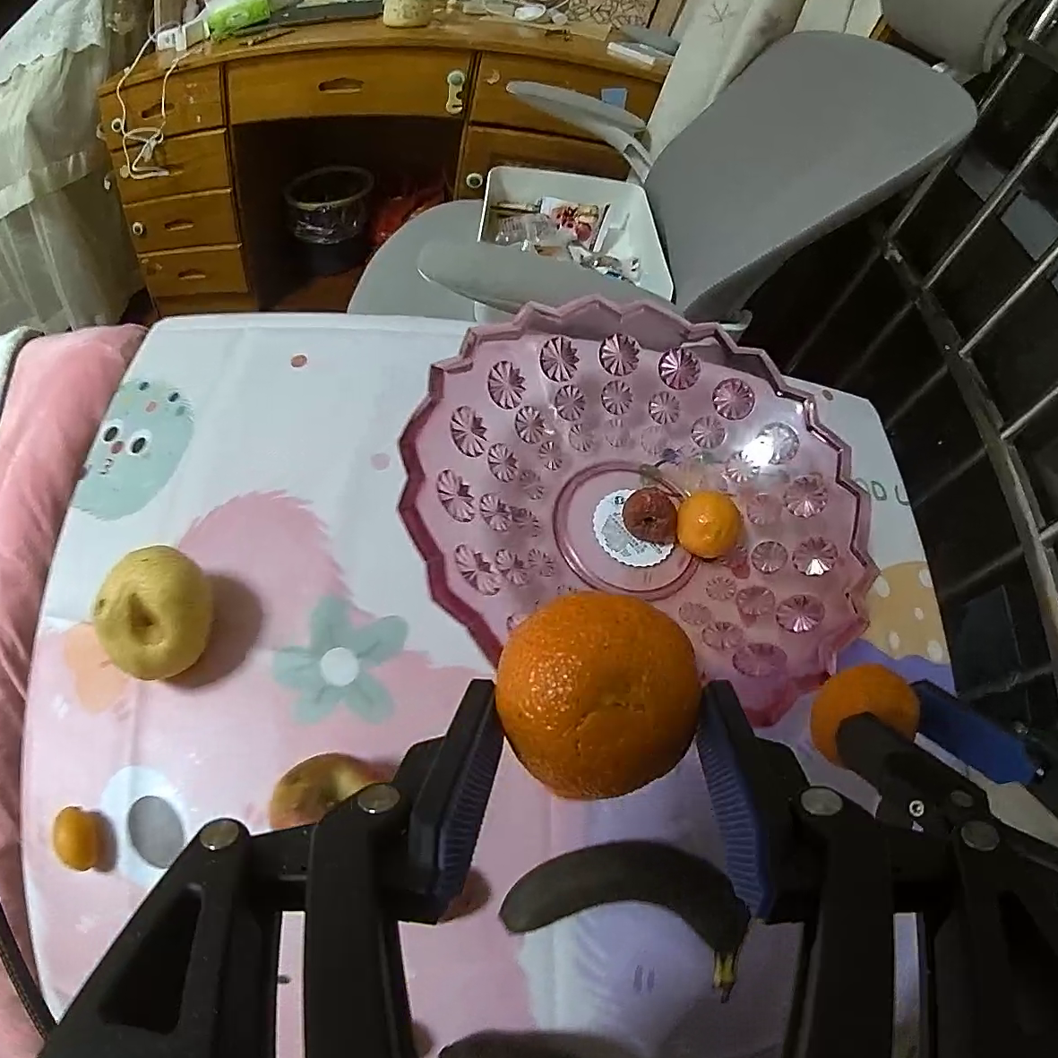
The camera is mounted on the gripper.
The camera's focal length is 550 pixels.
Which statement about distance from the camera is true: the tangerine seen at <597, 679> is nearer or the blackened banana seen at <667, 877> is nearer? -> the tangerine is nearer
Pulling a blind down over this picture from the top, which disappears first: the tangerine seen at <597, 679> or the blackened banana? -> the tangerine
